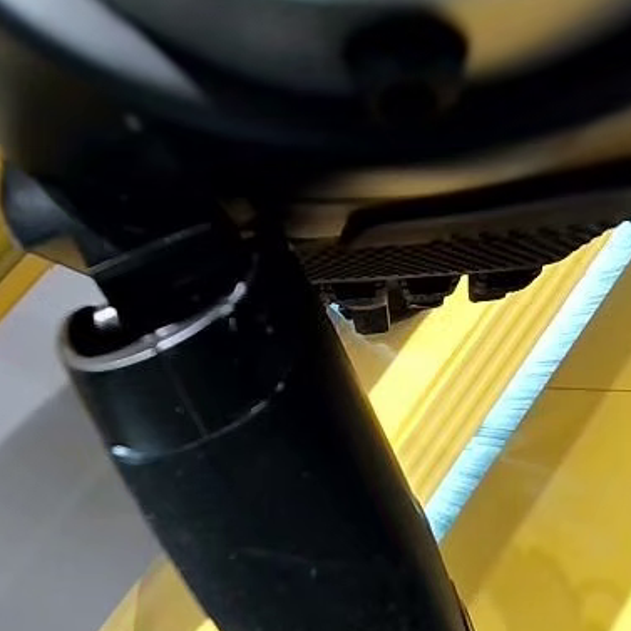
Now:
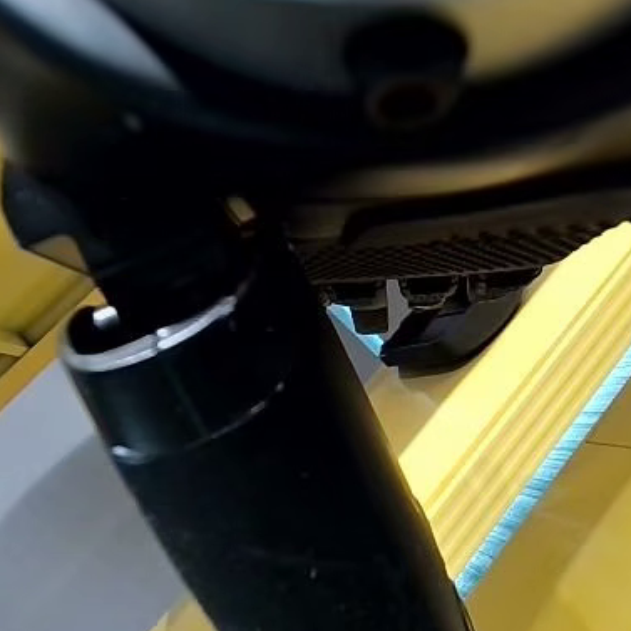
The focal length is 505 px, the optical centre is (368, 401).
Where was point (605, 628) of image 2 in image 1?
[567, 560]
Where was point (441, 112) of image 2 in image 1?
on the gripper
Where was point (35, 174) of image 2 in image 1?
on the gripper
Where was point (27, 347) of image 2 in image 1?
out of view
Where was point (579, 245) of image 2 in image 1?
on the gripper
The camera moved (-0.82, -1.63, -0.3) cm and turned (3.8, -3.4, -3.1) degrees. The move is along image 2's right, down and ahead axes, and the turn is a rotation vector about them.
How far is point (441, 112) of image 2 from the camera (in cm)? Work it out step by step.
In image 1: it moves with the camera, so can't triangulate
Estimated depth ~ 4.7 cm
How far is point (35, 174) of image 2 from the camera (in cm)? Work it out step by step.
In image 1: it moves with the camera, so can't triangulate
Estimated depth ~ 5.1 cm
